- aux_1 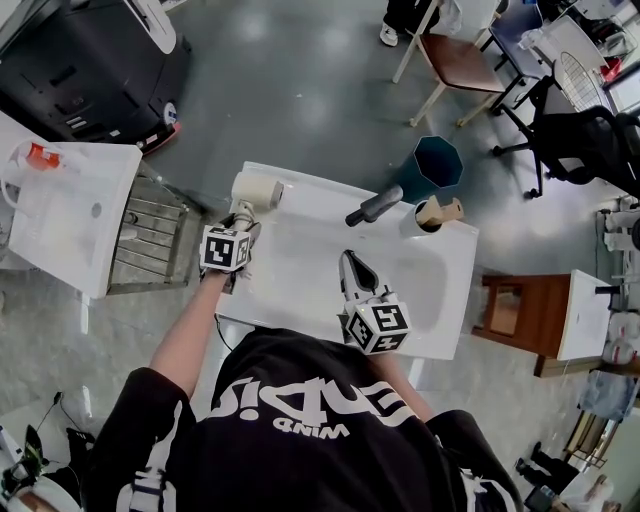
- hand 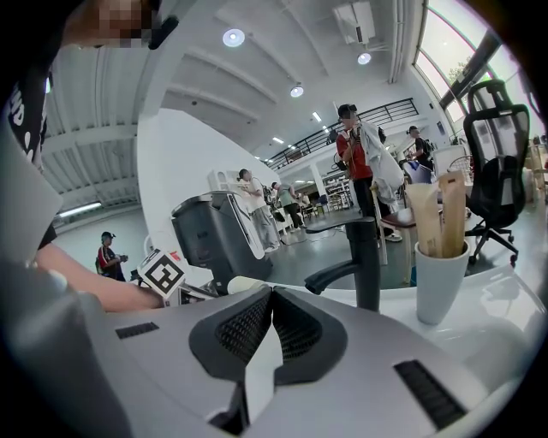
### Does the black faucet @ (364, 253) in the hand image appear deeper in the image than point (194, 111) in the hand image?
no

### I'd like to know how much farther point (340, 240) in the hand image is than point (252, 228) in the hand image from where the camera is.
around 0.39 metres

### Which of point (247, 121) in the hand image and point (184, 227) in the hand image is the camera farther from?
point (247, 121) in the hand image

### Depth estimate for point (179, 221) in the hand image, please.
around 1.07 metres

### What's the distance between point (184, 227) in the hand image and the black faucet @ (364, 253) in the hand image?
around 1.31 metres

